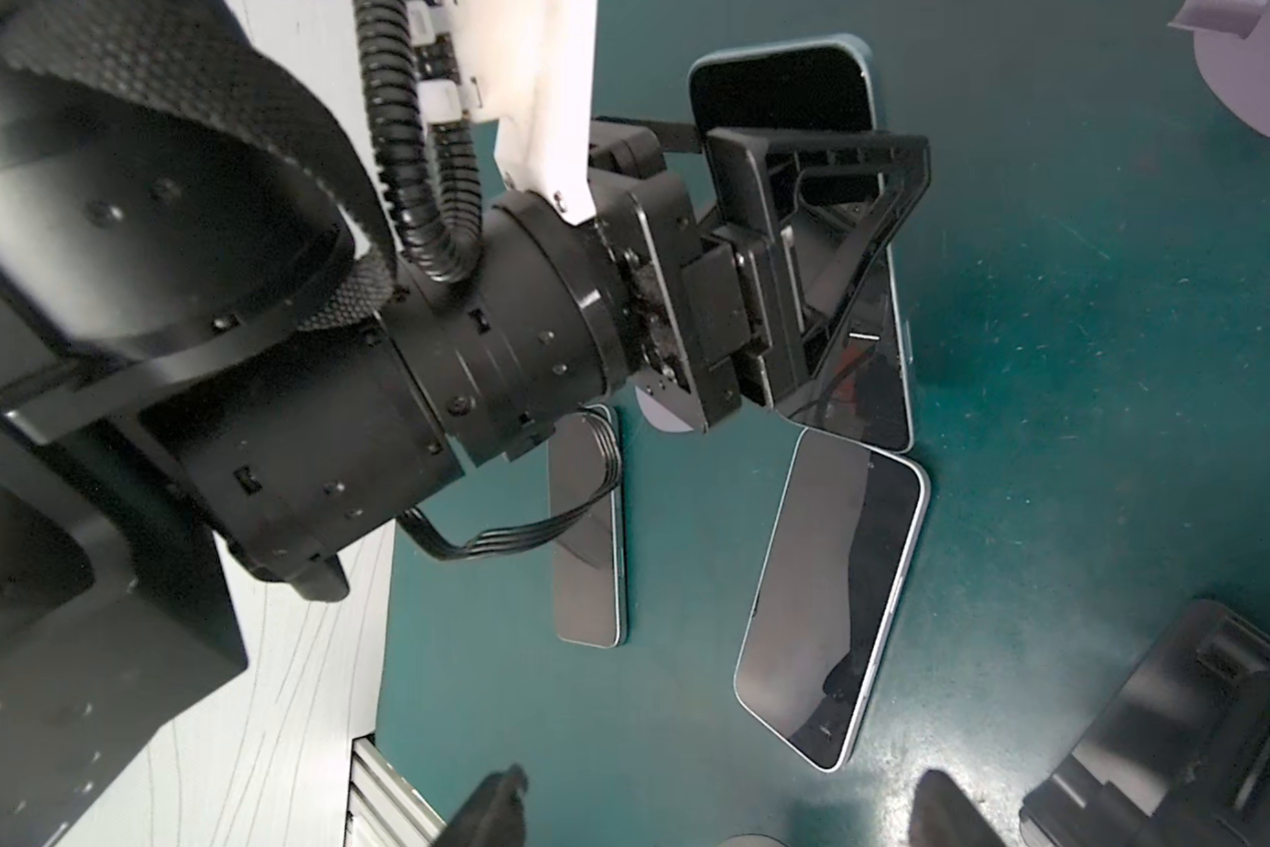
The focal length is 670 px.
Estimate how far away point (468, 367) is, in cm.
16.4
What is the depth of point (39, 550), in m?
0.129
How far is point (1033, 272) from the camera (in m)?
0.279
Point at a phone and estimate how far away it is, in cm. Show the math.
Location: (857, 490)
Edge pixels: (786, 743), (869, 446)
Size in the image = √((869 − 786)² + (743 − 446)²) = 308 px
True size ≈ 14.7 cm
Depth = focal length × true size / size in the image = 670 × 14.7 / 308 = 32.0 cm
